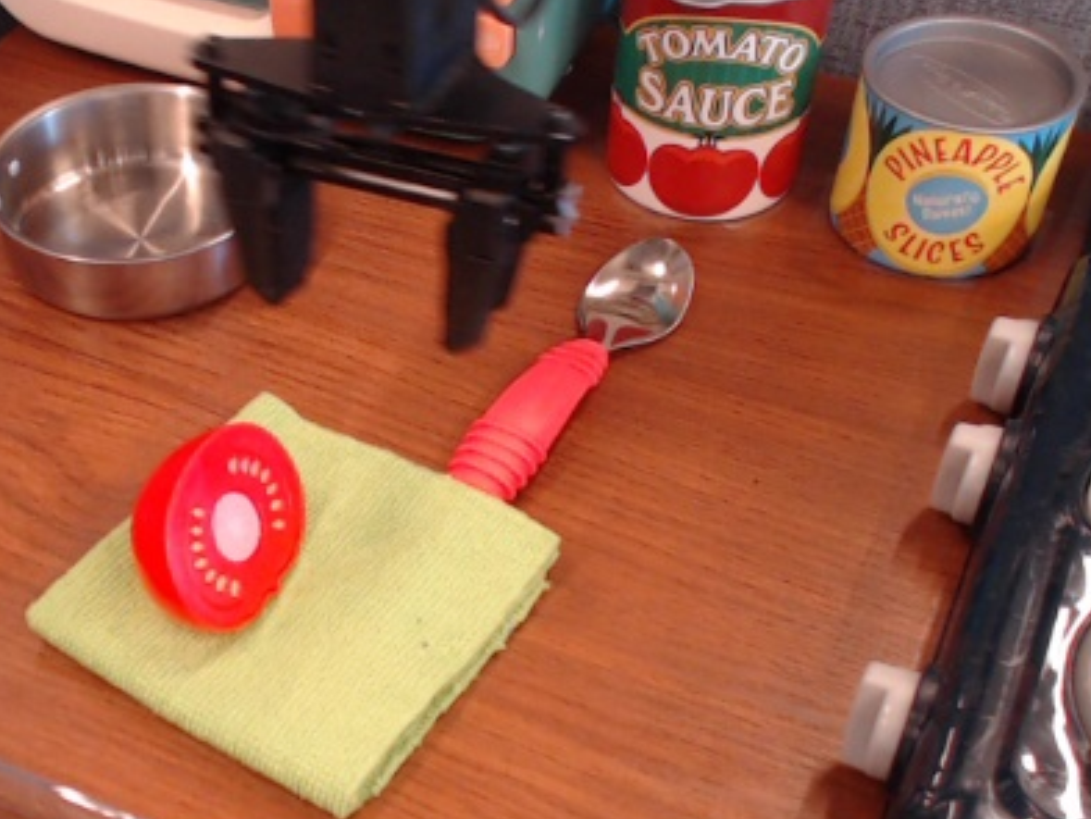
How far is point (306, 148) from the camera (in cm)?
43.0
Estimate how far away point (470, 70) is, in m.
0.419
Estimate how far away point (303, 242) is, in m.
0.467
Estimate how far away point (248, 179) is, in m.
0.432
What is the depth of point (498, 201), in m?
0.404
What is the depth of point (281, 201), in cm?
44.8
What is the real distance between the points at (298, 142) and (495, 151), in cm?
5.3
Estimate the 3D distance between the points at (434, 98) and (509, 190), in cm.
2.9
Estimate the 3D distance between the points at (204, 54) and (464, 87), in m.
0.068
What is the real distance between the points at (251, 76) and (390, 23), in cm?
4.5
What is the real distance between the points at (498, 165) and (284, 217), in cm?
6.9
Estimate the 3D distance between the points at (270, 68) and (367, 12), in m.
0.039
